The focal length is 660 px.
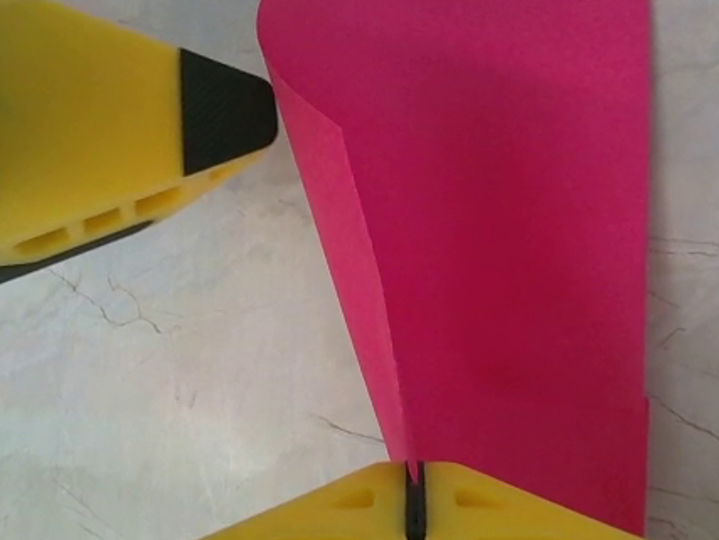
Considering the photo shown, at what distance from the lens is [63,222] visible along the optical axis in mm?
129

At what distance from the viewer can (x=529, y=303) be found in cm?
12.7

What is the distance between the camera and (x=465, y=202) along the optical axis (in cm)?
14.0

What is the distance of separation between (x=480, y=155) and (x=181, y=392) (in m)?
0.105

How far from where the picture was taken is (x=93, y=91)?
13.5cm

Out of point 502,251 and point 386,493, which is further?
point 502,251

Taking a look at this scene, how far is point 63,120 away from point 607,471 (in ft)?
0.396

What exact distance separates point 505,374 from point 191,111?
0.084 metres

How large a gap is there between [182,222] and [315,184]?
5.4 cm

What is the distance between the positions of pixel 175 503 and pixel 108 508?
0.029 meters

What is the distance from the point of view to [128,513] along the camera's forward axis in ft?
0.612

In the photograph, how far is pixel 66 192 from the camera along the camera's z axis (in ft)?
0.423

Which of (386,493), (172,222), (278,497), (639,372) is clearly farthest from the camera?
(172,222)

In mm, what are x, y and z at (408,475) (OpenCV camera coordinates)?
(6, 26, 85)

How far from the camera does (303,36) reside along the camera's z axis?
185 millimetres

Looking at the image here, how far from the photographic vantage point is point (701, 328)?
0.357 ft

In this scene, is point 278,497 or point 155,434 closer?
point 278,497

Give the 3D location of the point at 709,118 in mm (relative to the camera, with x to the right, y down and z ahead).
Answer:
(64, -28, 116)

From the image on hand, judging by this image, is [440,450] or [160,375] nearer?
[440,450]

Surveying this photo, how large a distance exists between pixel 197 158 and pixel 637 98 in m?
0.089

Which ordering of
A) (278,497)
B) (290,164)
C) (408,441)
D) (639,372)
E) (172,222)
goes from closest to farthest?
(639,372), (408,441), (278,497), (290,164), (172,222)

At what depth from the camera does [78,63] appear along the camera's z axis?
13.5 centimetres

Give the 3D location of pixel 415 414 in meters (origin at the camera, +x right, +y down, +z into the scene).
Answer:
(0.012, 0.030, 0.136)
